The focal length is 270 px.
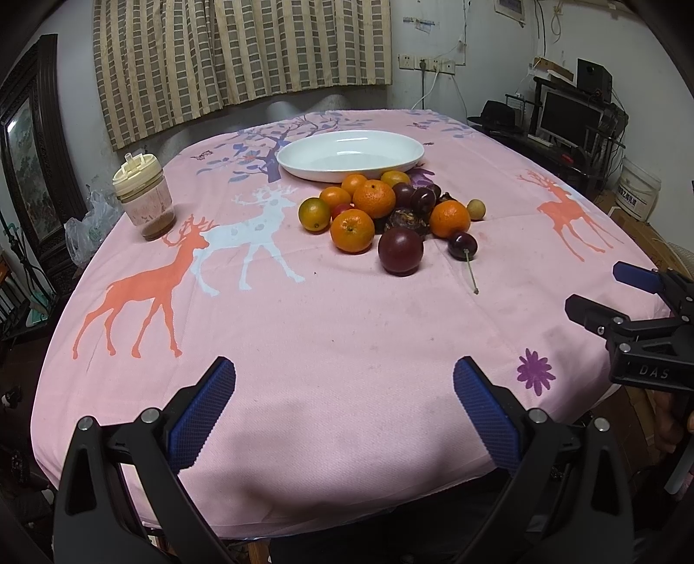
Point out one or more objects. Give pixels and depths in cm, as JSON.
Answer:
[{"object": "cherry", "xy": [463, 246], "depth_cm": 23.7}, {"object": "round dark plum", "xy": [401, 251], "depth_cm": 22.2}, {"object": "empty white oval dish", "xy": [351, 155], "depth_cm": 46.4}, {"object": "pink deer-print cloth", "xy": [304, 311], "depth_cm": 21.5}, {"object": "lidded plastic jar", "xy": [144, 195], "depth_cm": 28.0}]

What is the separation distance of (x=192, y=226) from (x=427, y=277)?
316mm

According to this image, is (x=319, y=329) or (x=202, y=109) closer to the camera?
(x=319, y=329)

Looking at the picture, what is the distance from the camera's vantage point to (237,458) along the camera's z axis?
128mm

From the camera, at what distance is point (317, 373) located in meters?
0.172

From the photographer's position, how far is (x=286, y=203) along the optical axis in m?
0.352

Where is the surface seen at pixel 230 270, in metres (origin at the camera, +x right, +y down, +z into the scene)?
(-0.116, -0.016, 0.260)

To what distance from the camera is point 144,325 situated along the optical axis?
213 mm

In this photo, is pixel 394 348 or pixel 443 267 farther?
pixel 443 267

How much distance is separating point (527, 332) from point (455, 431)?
0.101 metres

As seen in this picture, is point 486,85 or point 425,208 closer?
point 425,208

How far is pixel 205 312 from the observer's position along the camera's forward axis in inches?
8.75

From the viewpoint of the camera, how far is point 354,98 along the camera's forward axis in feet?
3.568

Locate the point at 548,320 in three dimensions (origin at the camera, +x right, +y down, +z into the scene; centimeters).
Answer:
(17.4, 2.9, 17.6)

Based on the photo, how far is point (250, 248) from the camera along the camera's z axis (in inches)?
11.15

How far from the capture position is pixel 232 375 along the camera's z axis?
0.107 metres

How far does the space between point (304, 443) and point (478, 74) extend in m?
1.772

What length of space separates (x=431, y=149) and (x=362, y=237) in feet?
1.252
